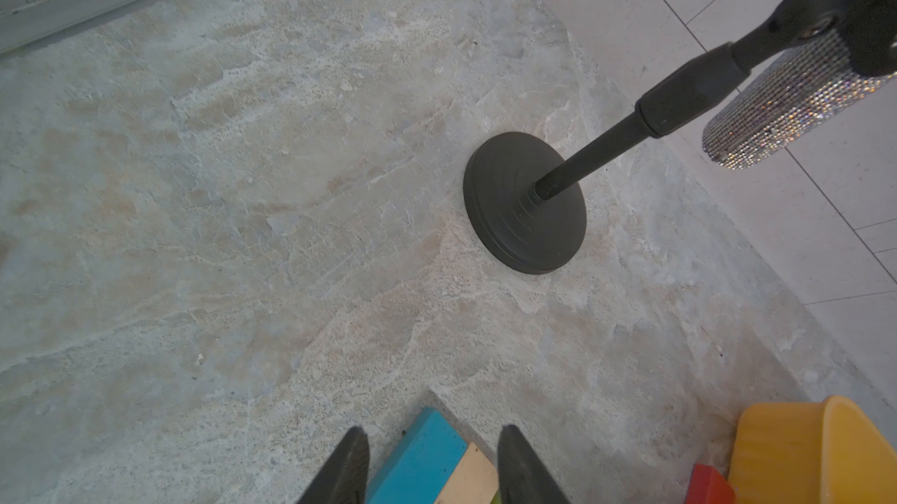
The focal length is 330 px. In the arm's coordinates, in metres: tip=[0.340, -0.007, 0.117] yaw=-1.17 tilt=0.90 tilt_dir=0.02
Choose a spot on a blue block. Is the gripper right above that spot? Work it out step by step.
Blue block: pixel (406, 484)
Going straight down, the gripper lands at: (356, 407)
Error right in the picture ≈ 0.027 m
Error up in the picture ≈ -0.034 m
Picture right, in the arm's axes = (cos(yaw), sin(yaw)) = (cos(-1.17), sin(-1.17)) = (0.390, -0.921)
Picture up, in the arm's axes = (-sin(yaw), cos(yaw)) = (0.921, 0.390)
Move = error right × picture right + error up × picture up = 0.027 × (0.390, -0.921) + (-0.034) × (0.921, 0.390) = (-0.021, -0.038) m
Target = tip + move = (0.340, -0.007) + (-0.021, -0.038) = (0.319, -0.045) m
Length of the move = √((-0.021)² + (-0.038)²) = 0.043 m
Lined up (within 0.02 m)? 0.043 ≥ 0.02, so no
